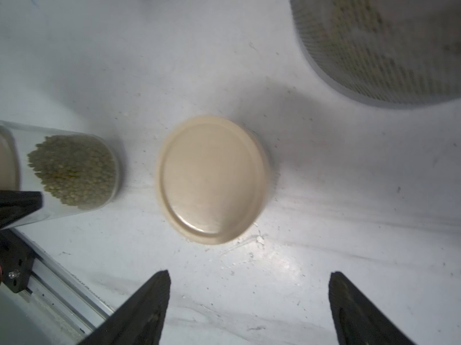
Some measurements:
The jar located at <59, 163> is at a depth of 0.170 m.
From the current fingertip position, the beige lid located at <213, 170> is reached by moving 0.024 m left, 0.033 m up and 0.049 m forward.
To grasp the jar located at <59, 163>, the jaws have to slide left.
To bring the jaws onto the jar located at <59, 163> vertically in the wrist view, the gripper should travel 0.019 m up.
